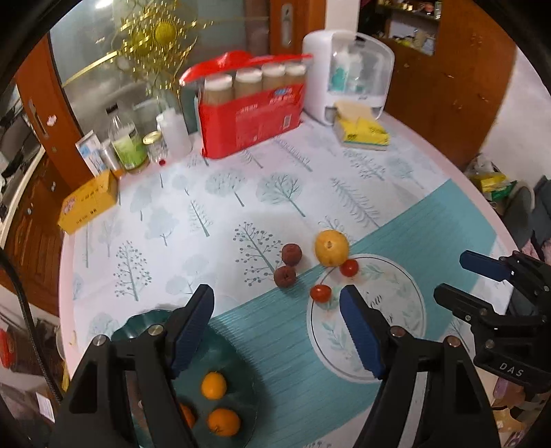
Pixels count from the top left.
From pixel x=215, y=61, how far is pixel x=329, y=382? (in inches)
22 inches.
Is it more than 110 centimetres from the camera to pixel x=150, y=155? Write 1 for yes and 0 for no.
0
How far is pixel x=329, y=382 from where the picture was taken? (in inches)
9 inches.
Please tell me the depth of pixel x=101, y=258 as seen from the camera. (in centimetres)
32 centimetres.
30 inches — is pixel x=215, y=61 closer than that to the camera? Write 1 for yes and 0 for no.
1
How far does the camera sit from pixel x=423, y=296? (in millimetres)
282 millimetres.
